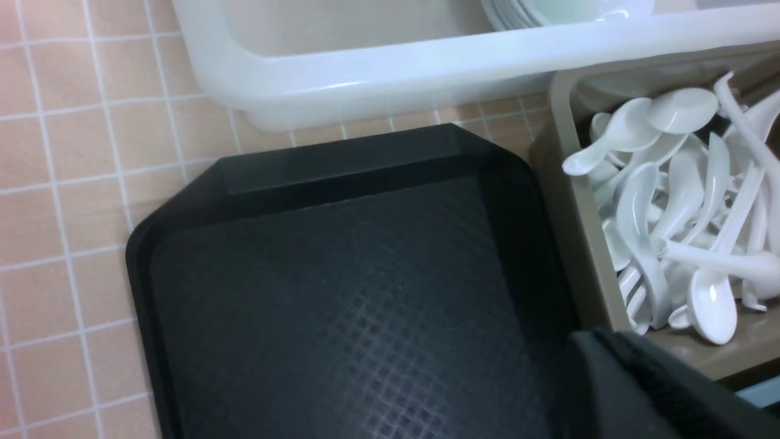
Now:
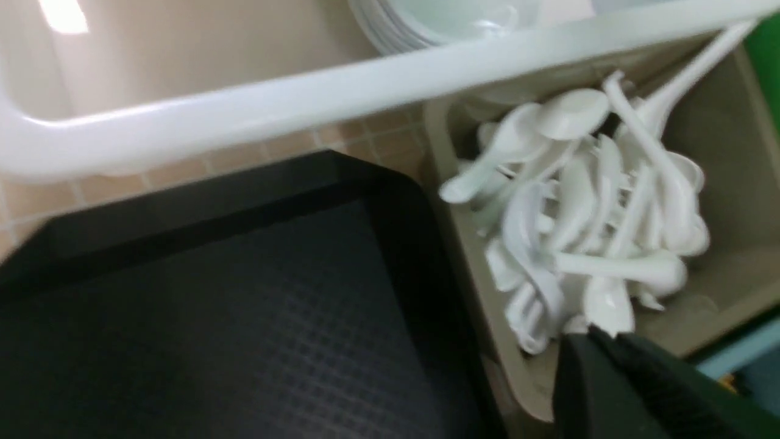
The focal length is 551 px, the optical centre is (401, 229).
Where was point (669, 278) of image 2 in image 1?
[774, 279]
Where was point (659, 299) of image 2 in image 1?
[761, 300]
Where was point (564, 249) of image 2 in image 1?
[671, 238]
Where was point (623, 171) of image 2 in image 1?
[730, 172]
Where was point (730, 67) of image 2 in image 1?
out of view
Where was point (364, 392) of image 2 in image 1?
[464, 354]
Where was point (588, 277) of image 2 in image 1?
[694, 267]
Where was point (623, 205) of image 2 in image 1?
[728, 205]
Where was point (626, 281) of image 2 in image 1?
[731, 278]
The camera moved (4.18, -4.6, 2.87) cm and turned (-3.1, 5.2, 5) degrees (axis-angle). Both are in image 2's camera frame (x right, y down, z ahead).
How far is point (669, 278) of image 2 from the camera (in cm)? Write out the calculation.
Match in image 1: (774, 279)
Lens distortion: small
With the camera's turn undone = (774, 279) rotated by (3.1, -5.2, -5) degrees = (706, 218)
Disparity in y = 218 - 278 = -60 px
Pixels from centre = 218 - 229 = -11 px
Depth = (focal length * move down - pixels from centre * move ahead) / disparity = (551 * (-4.6) - (-11) * 2.87) / (-60) = (-2534.6 - (-31.57)) / (-60) = -2503.03 / (-60) = 41.7 cm
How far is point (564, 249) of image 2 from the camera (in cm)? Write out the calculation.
Match in image 1: (671, 238)
Lens distortion: small
With the camera's turn undone = (671, 238) rotated by (3.1, -5.2, -5) degrees = (610, 188)
Disparity in y = 188 - 249 = -61 px
Pixels from centre = 188 - 229 = -41 px
Depth = (focal length * move down - pixels from centre * move ahead) / disparity = (551 * (-4.6) - (-41) * 2.87) / (-61) = (-2534.6 - (-117.67)) / (-61) = -2416.93 / (-61) = 39.6 cm
